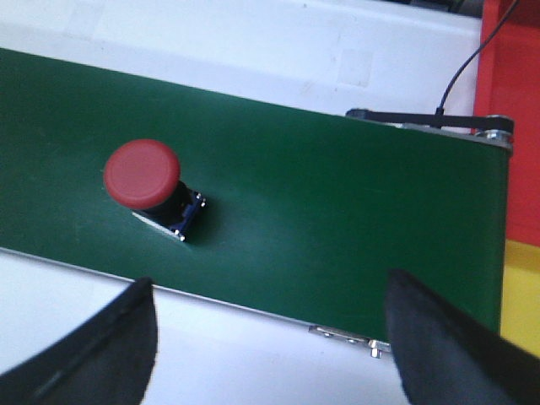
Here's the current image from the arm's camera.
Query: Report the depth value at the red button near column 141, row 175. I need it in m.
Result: 0.207 m
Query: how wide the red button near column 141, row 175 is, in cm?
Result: 3.7 cm
